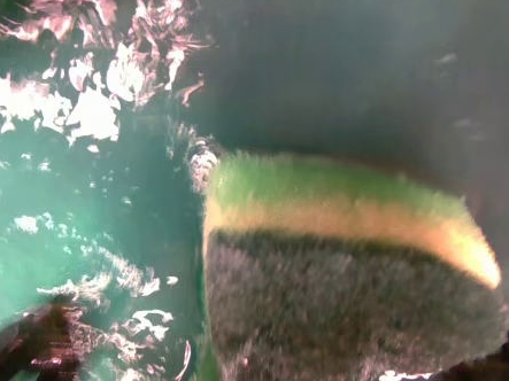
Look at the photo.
<question>Quick one: gripper-relative move to the sponge, all three components?</question>
<answer>1.8 cm right, then 2.7 cm up, then 2.0 cm back</answer>
